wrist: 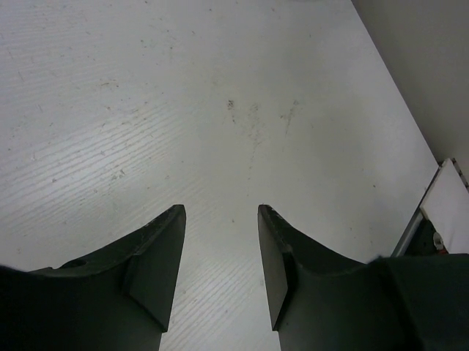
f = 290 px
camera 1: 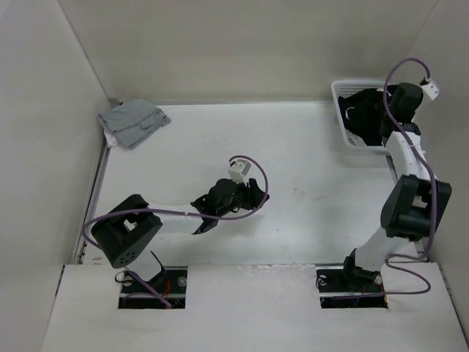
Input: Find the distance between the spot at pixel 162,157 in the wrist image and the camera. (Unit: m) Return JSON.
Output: {"estimate_m": 0.234}
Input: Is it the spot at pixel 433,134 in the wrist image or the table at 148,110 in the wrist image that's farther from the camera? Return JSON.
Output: {"estimate": "spot at pixel 433,134 in the wrist image"}
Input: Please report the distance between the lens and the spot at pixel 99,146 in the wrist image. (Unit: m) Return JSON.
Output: {"estimate_m": 0.208}
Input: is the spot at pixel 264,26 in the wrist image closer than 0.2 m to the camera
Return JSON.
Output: {"estimate": false}
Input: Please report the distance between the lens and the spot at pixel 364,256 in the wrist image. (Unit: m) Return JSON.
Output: {"estimate_m": 0.347}
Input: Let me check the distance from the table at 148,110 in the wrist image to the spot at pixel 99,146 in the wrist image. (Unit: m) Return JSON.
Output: {"estimate_m": 0.051}
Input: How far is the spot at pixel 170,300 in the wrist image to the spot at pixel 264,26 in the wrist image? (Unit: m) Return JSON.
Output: {"estimate_m": 0.336}
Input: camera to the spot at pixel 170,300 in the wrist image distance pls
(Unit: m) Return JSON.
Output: {"estimate_m": 0.121}
